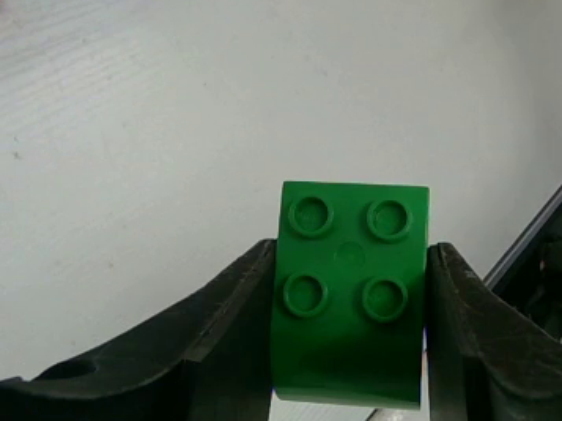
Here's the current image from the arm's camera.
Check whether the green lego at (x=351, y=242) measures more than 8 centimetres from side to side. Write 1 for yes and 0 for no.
0
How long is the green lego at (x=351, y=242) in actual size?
4.6 centimetres
